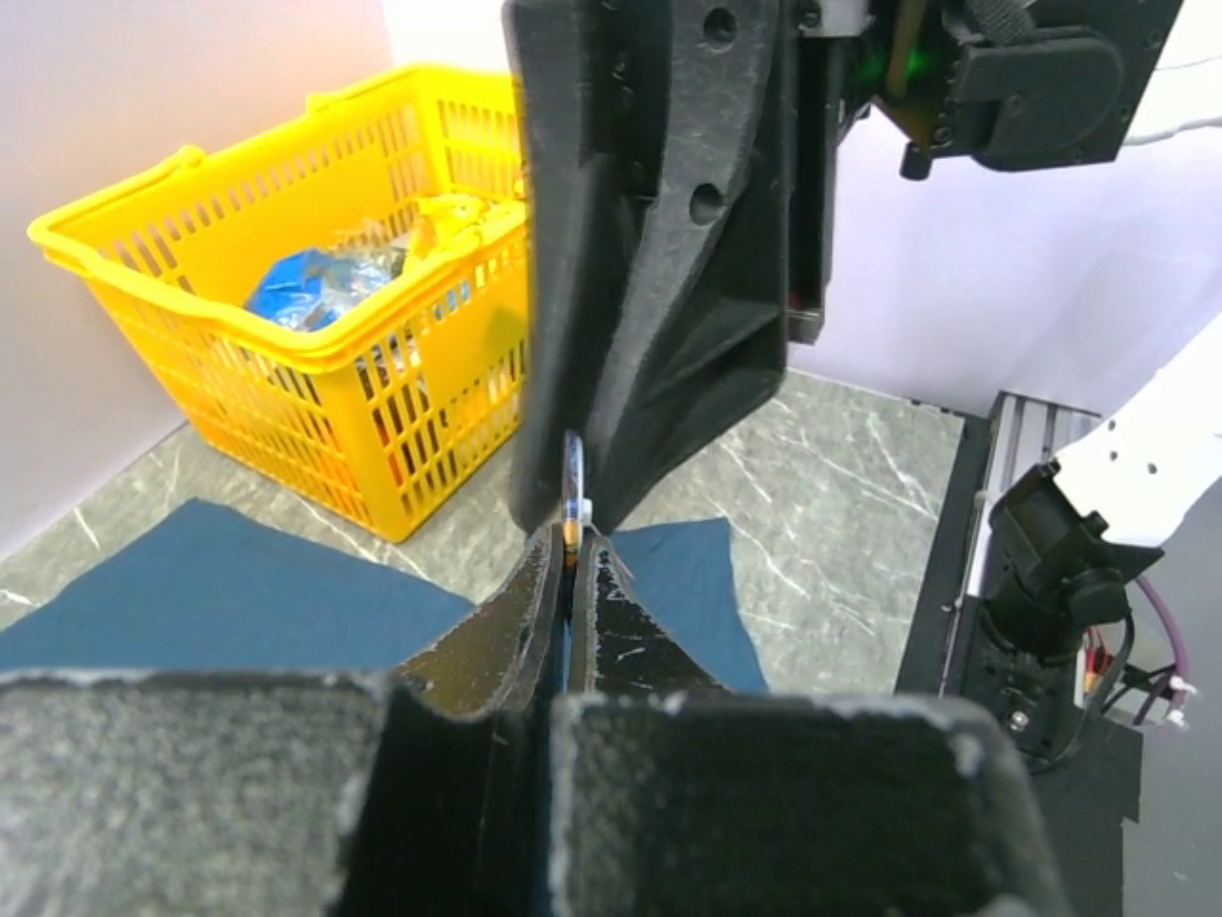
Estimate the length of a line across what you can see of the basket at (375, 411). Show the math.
True span ≈ 38.2 cm
Edge pixels: (259, 135), (438, 505)
Span in the image = sqrt((438 - 259)^2 + (505 - 135)^2) = 411 px
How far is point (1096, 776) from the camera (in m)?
0.484
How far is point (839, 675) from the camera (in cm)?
54.4
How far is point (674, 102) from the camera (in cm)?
15.5
